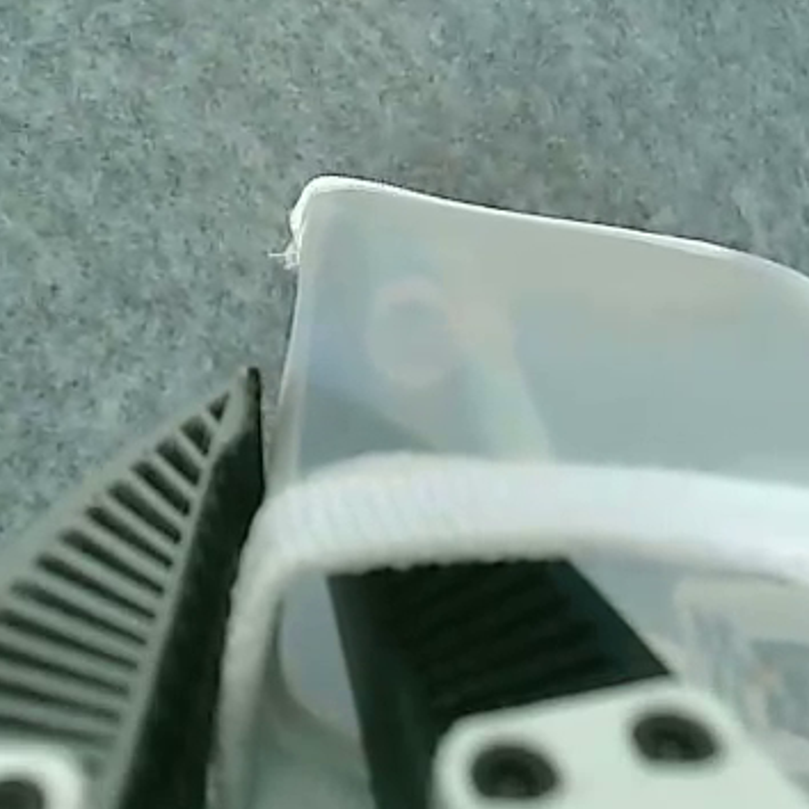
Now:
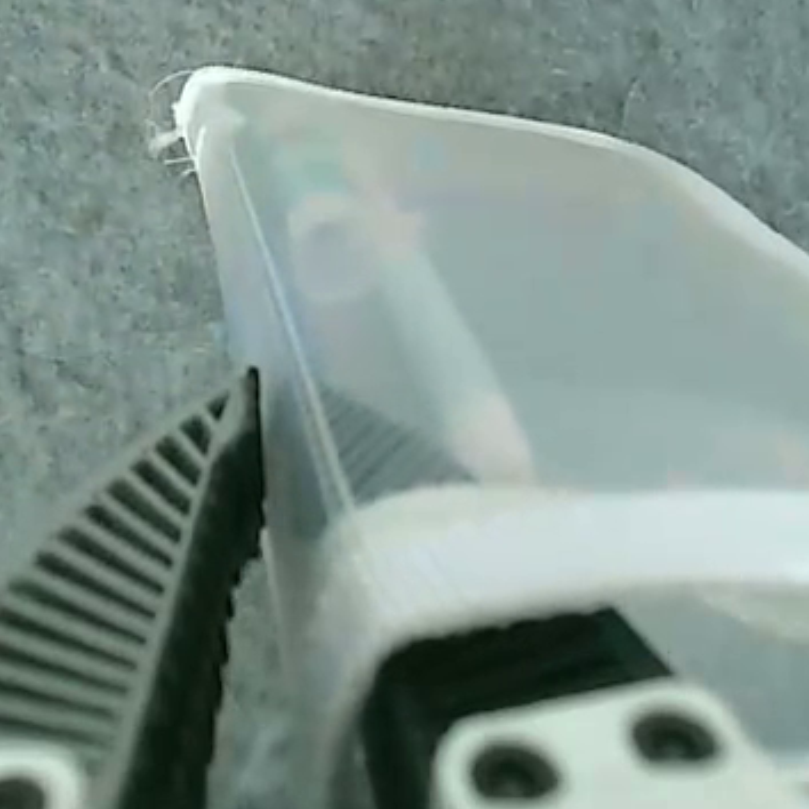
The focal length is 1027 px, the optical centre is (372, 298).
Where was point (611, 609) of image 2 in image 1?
on the gripper
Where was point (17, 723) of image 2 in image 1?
on the gripper
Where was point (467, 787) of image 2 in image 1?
on the gripper
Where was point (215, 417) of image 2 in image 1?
on the gripper
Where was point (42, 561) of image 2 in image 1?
on the gripper
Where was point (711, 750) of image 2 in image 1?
on the gripper
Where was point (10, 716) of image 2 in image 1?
on the gripper
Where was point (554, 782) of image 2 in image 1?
on the gripper
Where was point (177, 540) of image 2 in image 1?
on the gripper
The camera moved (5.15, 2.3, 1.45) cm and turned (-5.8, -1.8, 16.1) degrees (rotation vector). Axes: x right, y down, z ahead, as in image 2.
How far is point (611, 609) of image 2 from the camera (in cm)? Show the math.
Same point in image 1: it moves with the camera, so can't triangulate
Depth ≈ 9.2 cm
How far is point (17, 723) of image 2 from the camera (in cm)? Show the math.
Same point in image 1: it moves with the camera, so can't triangulate
Depth ≈ 8.0 cm
